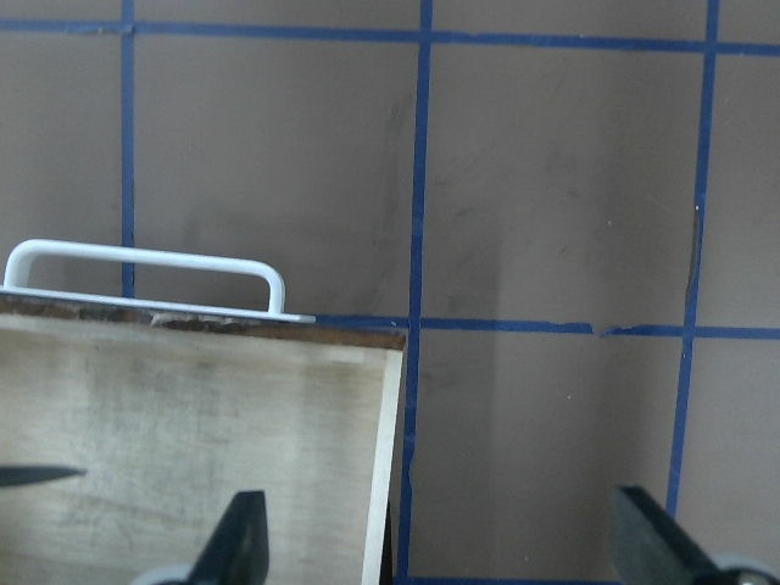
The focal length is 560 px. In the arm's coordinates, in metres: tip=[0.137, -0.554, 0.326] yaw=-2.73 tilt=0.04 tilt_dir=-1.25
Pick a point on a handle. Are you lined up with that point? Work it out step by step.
Handle: at (28, 250)
Going straight down, the gripper lands at: (406, 338)
Error right in the picture ≈ -0.228 m
Error up in the picture ≈ 0.077 m
Picture right, in the arm's axes = (cos(yaw), sin(yaw)) = (cos(-2.73), sin(-2.73)) = (-0.916, -0.400)
Picture up, in the arm's axes = (-sin(yaw), cos(yaw)) = (0.400, -0.916)
Move = error right × picture right + error up × picture up = -0.228 × (-0.916, -0.400) + 0.077 × (0.400, -0.916) = (0.240, 0.021) m
New position = tip + move = (0.137, -0.554) + (0.240, 0.021) = (0.377, -0.533) m
Length of the move = √(0.240² + 0.021²) = 0.241 m
Lined up (within 0.02 m)? 0.241 ≥ 0.02, so no
